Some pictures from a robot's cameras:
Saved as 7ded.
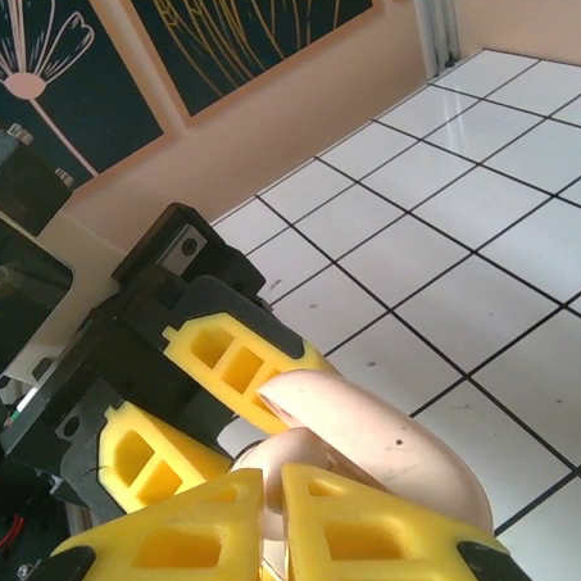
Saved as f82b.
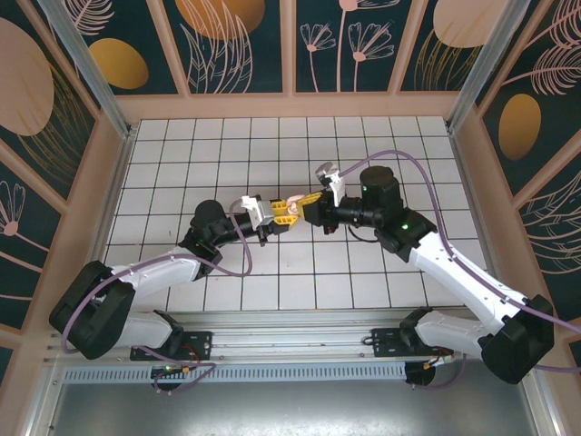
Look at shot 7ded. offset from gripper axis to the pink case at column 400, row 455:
Right 1 inch, then up 0 inches
